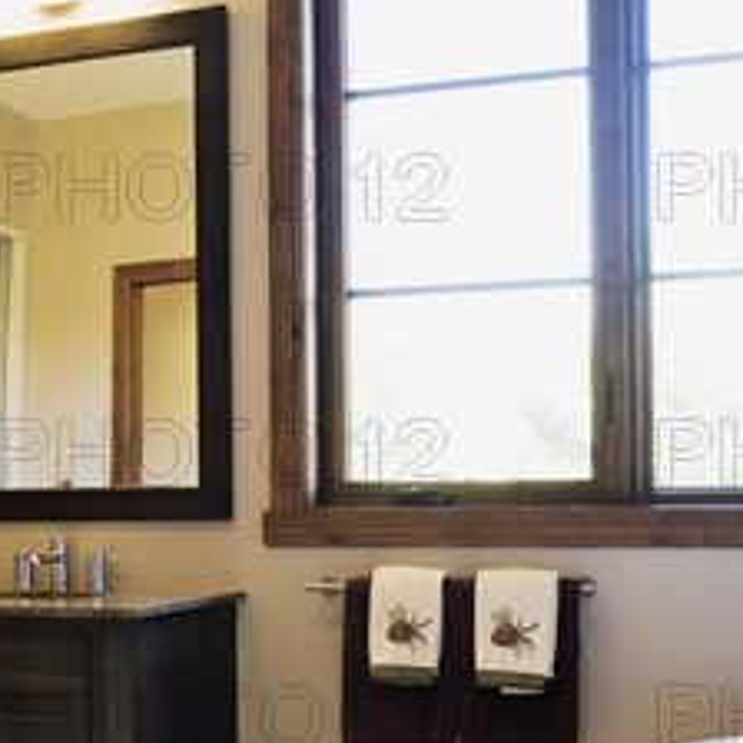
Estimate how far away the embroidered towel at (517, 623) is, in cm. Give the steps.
Endpoints: (516, 567), (516, 694)
Real size ≈ 26.1 cm
Size in the image = 694 - 567 = 127 px
Focal length ≈ 1260 px
Depth = focal length · real size / size in the image = 1260 · 26.1 / 127 = 258.9 cm
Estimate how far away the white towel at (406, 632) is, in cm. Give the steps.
Endpoints: (407, 565), (400, 684)
Real size ≈ 25.3 cm
Size in the image = √((407 - 400)² + (684 - 565)²) = 119 px
Depth = focal length · real size / size in the image = 1260 · 25.3 / 119 = 267.9 cm
